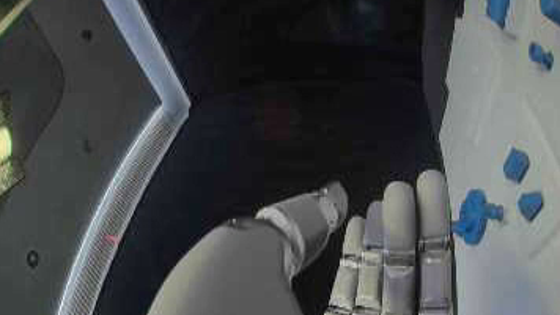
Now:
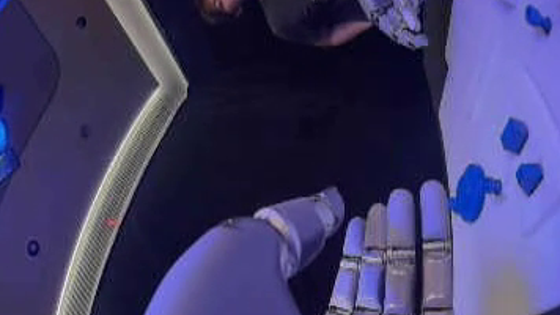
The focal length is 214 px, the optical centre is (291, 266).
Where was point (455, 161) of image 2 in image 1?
[457, 185]
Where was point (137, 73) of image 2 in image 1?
[140, 90]
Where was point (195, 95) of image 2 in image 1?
[197, 114]
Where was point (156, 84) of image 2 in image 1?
[159, 102]
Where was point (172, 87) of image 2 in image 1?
[174, 105]
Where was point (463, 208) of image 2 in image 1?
[465, 231]
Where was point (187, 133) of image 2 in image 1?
[189, 151]
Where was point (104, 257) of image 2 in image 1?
[103, 272]
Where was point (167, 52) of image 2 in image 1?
[170, 70]
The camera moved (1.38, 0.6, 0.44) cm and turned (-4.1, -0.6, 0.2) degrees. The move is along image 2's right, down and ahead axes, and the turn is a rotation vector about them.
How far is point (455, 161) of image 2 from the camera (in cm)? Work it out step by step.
In image 1: (457, 185)
Lens distortion: too large to triangulate
Estimated depth ≈ 26.0 cm
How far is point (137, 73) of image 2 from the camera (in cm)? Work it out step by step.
In image 1: (140, 90)
Lens distortion: too large to triangulate
Estimated depth ≈ 116.8 cm
